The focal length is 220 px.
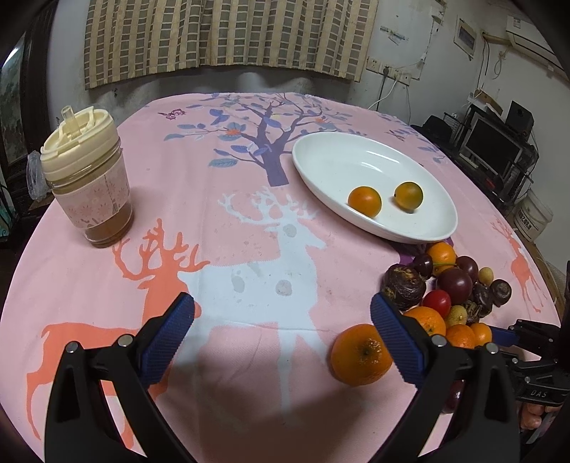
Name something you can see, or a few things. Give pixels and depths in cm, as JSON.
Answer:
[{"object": "white oval plate", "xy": [320, 156], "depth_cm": 31.7}, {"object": "mandarin", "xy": [360, 354], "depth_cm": 11.4}, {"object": "pink deer-print cloth", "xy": [249, 249], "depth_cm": 19.3}]

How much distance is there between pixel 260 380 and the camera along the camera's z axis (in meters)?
0.119

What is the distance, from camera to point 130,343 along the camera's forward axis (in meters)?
0.060

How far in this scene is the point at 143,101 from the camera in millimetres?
802

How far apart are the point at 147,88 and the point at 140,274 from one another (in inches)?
44.20

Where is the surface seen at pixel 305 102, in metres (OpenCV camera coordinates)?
(0.069, -0.386, 0.557)

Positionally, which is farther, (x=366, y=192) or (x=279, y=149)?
(x=279, y=149)

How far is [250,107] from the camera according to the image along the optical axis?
1.568 feet

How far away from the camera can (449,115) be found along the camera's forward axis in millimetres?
1012

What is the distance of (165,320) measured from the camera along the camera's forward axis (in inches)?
3.12

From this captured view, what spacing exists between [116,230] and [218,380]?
166 millimetres

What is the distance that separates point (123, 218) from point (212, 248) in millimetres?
100

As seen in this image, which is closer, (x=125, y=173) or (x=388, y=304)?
(x=388, y=304)

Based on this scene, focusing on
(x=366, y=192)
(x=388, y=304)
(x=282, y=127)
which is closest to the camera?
(x=388, y=304)

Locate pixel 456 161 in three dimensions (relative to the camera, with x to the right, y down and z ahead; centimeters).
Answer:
(95.7, -40.1, 86.9)

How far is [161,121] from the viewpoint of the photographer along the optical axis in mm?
375

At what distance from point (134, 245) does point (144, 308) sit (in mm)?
69

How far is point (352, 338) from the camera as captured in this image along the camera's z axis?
0.123 meters
